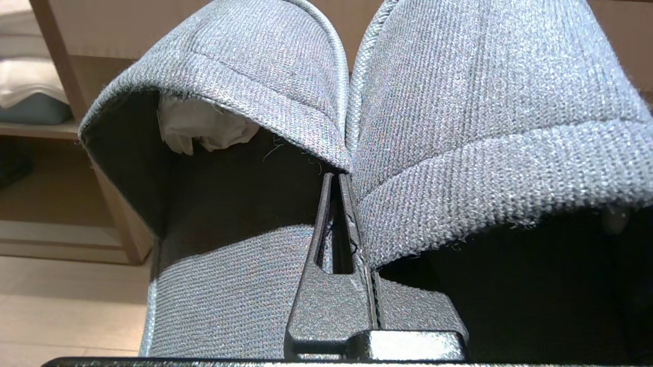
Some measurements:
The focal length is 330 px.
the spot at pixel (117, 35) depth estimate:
61.2 cm.
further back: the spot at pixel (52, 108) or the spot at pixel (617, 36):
The spot at pixel (52, 108).
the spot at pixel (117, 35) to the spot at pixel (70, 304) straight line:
69.1 cm.
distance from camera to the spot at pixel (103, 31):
60.9 cm.
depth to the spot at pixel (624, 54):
58.7 cm.
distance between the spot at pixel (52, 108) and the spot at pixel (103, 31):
26.4 cm.
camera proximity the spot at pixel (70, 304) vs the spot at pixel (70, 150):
The spot at pixel (70, 304).
